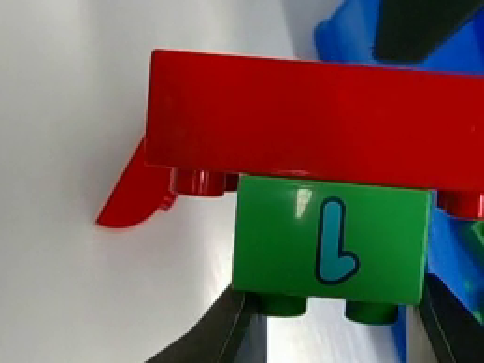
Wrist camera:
If rows were numbered upward starting from the bottom edge, which of the green lego located at (311, 240) or the red lego located at (228, 115) would be in a lower-numbered row?

The green lego

Suppose someone at the camera is told the green lego located at (311, 240) is leftward of the red lego located at (228, 115). Were they told the truth?

No

If the green lego located at (311, 240) is going to bump into the red lego located at (228, 115) by moving sideways, it has to move which way in the picture, left or right?

Left

